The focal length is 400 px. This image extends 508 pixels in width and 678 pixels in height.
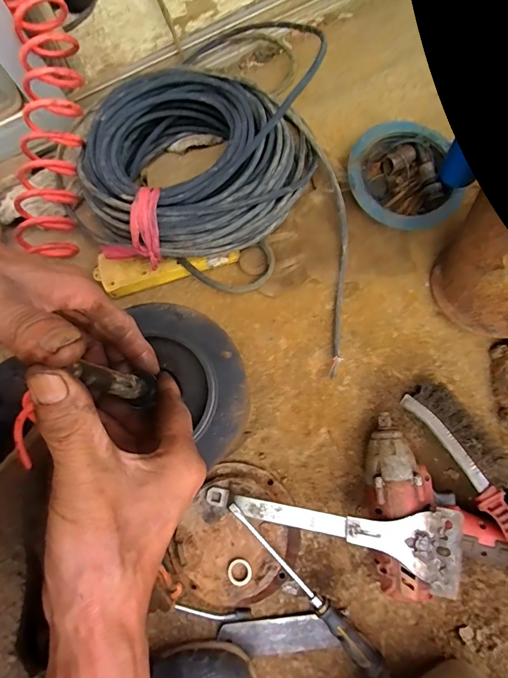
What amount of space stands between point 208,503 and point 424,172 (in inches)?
19.45

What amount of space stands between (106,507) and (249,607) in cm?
36.2

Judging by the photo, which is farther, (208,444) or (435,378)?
(435,378)

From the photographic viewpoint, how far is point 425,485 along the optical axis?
1.426 ft

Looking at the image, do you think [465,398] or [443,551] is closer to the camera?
[443,551]

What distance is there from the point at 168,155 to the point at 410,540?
1.926ft

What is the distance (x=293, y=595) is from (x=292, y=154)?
20.65 inches

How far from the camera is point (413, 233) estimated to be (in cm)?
53.5

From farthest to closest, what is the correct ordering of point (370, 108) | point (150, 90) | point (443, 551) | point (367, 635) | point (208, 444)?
point (370, 108)
point (150, 90)
point (367, 635)
point (443, 551)
point (208, 444)

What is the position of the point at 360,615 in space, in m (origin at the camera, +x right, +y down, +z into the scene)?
(0.121, 0.312, 0.450)

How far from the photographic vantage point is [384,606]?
44.8 centimetres

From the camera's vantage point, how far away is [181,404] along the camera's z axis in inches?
10.34

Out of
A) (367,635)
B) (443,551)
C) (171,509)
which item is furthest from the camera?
(367,635)

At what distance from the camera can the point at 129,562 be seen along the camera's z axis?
0.184 meters

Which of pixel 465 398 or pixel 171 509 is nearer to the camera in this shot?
pixel 171 509

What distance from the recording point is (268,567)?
43.2 centimetres

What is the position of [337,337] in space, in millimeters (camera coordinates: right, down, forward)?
(106, -2, 501)

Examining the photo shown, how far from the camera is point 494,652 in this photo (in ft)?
1.438

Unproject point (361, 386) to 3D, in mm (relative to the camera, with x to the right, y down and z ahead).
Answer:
(135, 60, 502)

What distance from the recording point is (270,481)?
47.6 cm

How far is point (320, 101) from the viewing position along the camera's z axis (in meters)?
0.595

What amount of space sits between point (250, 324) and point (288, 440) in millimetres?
155

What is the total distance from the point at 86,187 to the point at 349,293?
1.171 feet
